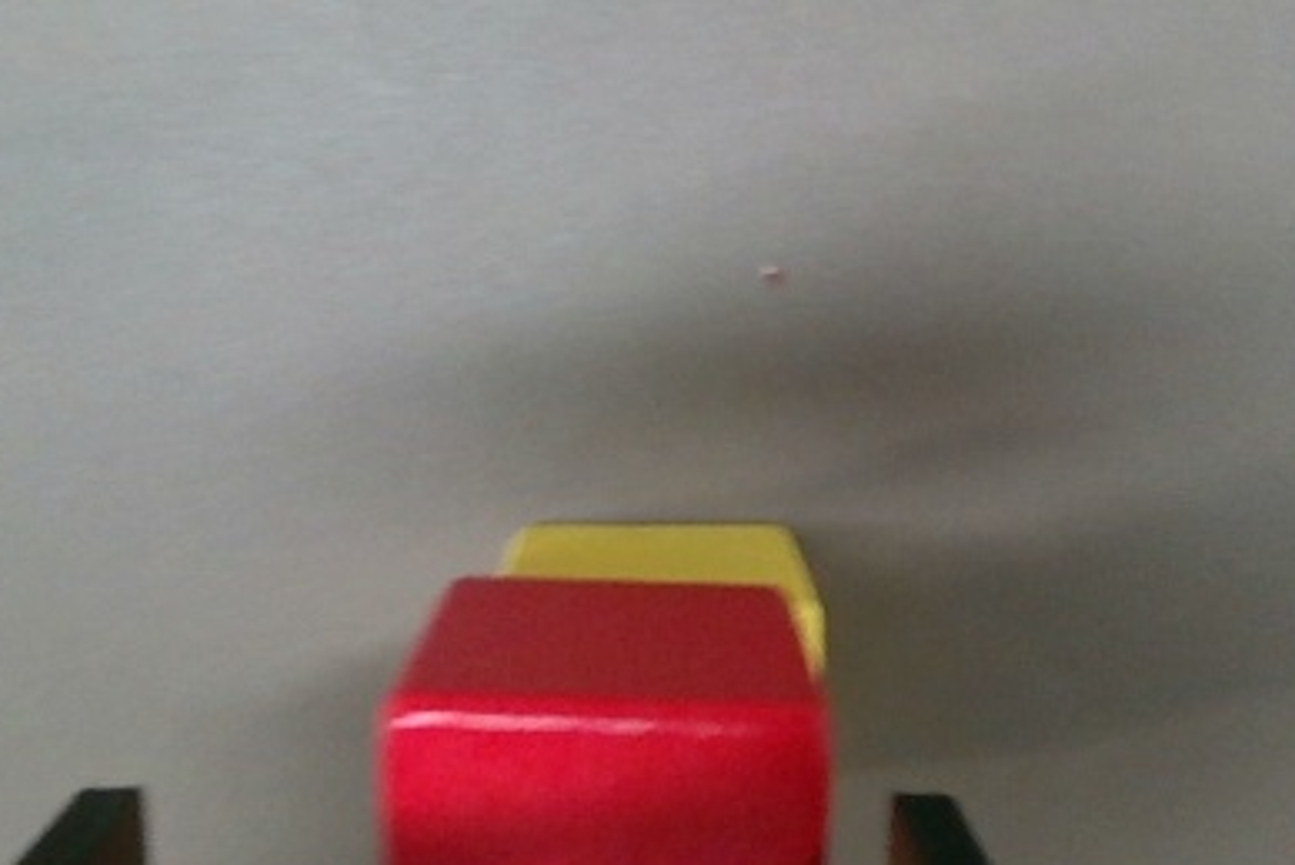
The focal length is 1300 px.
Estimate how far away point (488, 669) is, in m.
0.15
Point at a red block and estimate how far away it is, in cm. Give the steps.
Location: (602, 746)
Edge pixels: (390, 841), (823, 854)
Apparent span = √((823 − 390)² + (854 − 841)²) = 433 px
Actual span ≈ 4.9 cm
Depth = focal length × actual span ÷ apparent span = 1300 × 4.9 ÷ 433 = 14.7 cm
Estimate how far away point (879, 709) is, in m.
0.24
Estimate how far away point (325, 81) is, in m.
0.23
